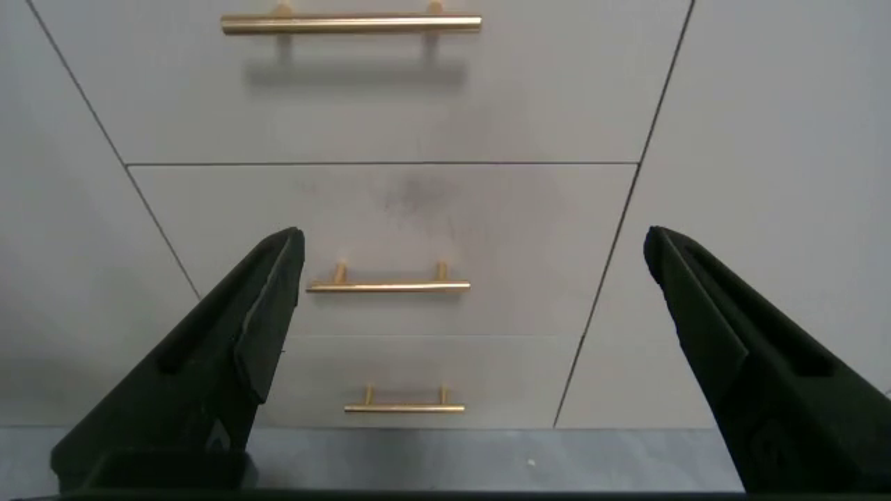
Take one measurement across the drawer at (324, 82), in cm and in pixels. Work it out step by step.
True size ~ 39.6 cm
Edge pixels: (78, 82), (663, 82)
Size in the image = 663 - 78 = 585 px
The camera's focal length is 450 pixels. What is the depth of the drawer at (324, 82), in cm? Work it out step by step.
Depth = focal length * true size / size in the image = 450 * 39.6 / 585 = 30.5 cm
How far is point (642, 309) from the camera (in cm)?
49.4
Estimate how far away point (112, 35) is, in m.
0.278
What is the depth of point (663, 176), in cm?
36.1
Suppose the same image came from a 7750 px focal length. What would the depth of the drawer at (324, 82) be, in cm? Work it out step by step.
Depth = focal length * true size / size in the image = 7750 * 39.6 / 585 = 524.6 cm
